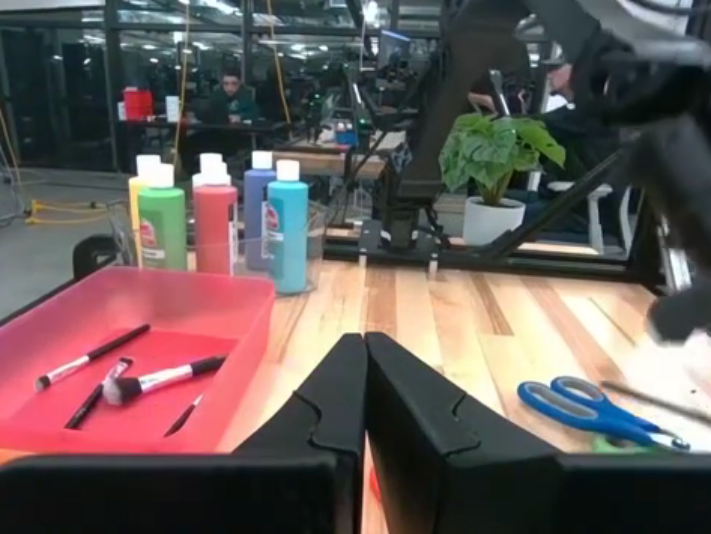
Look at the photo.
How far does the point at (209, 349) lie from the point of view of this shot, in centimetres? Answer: 49.1
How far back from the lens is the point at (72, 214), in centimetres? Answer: 428.9
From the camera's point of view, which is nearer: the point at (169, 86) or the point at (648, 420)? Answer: point at (648, 420)
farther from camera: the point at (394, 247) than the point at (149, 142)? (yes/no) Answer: no
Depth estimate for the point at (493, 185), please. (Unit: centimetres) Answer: 80.3
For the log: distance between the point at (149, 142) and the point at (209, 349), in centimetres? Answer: 445.8
